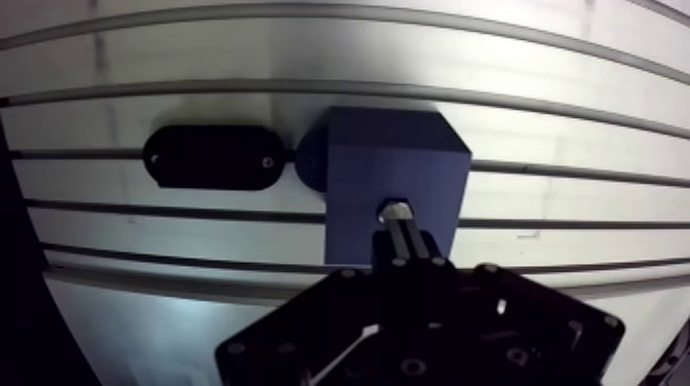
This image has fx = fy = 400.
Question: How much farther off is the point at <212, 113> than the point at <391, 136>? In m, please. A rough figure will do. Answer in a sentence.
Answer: The depth offset of the point at <212, 113> relative to the point at <391, 136> is 0.05 meters.

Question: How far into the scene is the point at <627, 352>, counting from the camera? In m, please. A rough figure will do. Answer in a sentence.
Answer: The camera sees the point at <627, 352> at a depth of 0.38 meters.

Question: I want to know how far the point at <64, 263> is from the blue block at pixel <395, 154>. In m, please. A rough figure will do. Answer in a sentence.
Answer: The 3D distance between the point at <64, 263> and the blue block at pixel <395, 154> comes to 0.34 meters.

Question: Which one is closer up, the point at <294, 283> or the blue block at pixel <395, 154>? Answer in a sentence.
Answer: The point at <294, 283> and the blue block at pixel <395, 154> differ in depth, and the closer of them is the blue block at pixel <395, 154>.

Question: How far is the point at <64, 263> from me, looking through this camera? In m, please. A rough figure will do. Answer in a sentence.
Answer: The point at <64, 263> lies at roughly 0.33 meters from the camera.

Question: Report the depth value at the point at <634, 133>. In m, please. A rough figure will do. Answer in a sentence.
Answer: The z-distance from the camera to the point at <634, 133> is 0.25 meters.

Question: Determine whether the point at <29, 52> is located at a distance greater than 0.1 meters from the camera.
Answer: Yes.

